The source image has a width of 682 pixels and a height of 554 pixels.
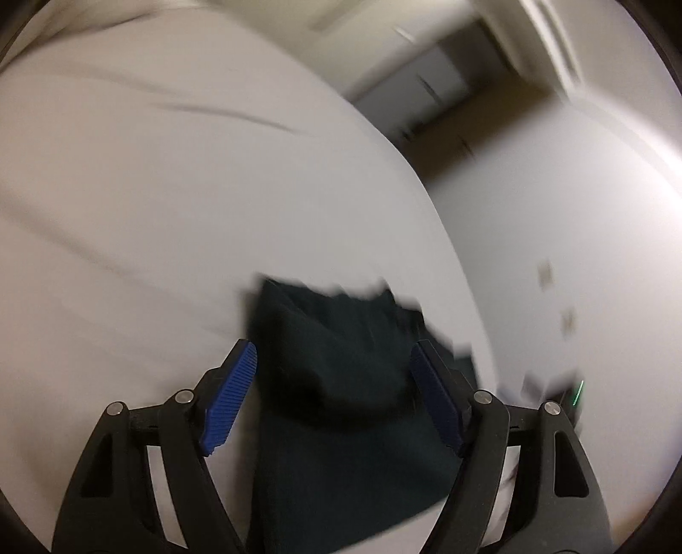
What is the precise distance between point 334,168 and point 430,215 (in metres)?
0.592

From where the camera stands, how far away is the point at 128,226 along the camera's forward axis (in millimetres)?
135

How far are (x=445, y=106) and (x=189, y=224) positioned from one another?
409.1cm

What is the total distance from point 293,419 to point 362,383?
2.74 inches

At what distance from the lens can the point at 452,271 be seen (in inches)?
29.38

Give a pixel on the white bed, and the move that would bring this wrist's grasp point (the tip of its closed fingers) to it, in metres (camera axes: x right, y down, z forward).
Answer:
[149,213], offset (-0.133, -0.079, 0.022)

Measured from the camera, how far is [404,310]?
1.205ft

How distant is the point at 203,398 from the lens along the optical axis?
0.072 m

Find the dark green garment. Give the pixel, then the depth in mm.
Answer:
[341, 405], 179 mm

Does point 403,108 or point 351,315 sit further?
point 403,108

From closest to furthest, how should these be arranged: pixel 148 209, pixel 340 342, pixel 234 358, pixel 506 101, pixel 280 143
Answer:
pixel 234 358
pixel 148 209
pixel 340 342
pixel 280 143
pixel 506 101

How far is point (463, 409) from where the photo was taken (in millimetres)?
69

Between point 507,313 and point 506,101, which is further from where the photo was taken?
point 506,101

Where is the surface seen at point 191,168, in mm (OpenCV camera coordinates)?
(-130, -96, 200)

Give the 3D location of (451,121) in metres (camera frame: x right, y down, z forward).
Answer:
(1.303, -1.711, 2.361)

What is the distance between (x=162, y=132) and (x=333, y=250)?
0.235 metres

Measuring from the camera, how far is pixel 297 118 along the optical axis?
457 mm

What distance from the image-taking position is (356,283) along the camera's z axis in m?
0.314

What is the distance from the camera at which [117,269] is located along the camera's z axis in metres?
0.119
